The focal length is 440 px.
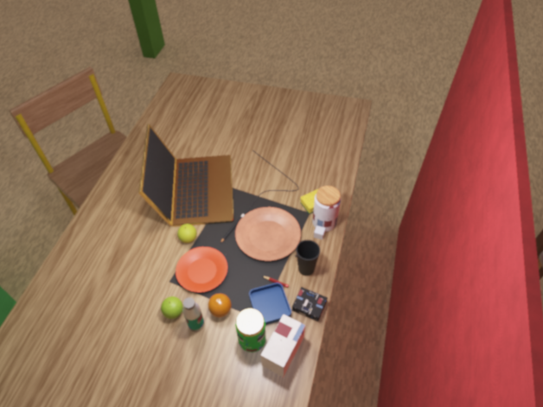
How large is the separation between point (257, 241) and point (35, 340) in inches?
28.25

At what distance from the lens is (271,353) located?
3.723 feet

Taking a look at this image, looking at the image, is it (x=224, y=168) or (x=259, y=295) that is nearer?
(x=259, y=295)

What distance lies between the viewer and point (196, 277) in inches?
53.51

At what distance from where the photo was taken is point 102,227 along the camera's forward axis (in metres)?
1.487

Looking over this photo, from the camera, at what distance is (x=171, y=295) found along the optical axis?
4.355ft

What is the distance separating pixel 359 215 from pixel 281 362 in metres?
1.539

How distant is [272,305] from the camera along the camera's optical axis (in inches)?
51.25

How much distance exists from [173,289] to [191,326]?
0.159 m

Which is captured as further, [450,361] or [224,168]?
[224,168]

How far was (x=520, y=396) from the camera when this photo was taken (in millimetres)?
631

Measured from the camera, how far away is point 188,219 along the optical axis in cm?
149.2

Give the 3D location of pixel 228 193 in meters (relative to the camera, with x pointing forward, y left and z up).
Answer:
(1.559, 0.152, 0.033)

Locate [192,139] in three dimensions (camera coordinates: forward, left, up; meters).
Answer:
(1.754, 0.316, 0.254)

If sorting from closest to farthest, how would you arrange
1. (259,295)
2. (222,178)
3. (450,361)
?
(450,361)
(259,295)
(222,178)

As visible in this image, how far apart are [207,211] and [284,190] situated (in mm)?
282

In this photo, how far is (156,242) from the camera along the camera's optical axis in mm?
1448

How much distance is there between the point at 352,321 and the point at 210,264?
1.028m

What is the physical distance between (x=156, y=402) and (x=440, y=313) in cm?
77.1

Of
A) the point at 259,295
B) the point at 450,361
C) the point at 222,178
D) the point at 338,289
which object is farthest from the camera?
the point at 338,289

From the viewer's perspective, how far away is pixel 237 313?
1290 millimetres

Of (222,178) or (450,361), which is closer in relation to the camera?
(450,361)

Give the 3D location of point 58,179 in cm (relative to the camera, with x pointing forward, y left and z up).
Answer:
(213.2, 105.1, 11.9)
